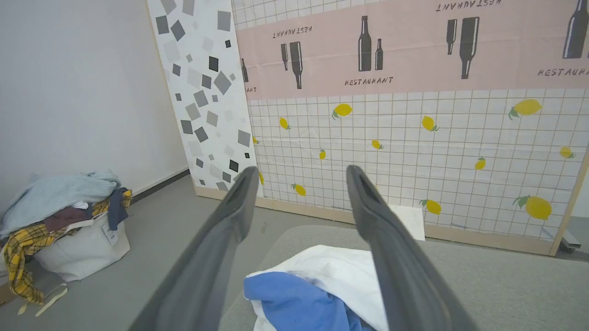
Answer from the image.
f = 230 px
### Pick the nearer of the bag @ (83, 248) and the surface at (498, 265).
the surface at (498, 265)

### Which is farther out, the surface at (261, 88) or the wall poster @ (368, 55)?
the surface at (261, 88)

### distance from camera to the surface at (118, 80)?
52.5 in

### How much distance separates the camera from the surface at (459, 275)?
14.9 in

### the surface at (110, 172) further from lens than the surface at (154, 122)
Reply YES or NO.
NO

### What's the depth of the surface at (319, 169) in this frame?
41.8 in

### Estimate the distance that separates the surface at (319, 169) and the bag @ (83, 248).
42.0 in

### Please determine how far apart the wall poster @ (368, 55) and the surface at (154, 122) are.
57.6 in

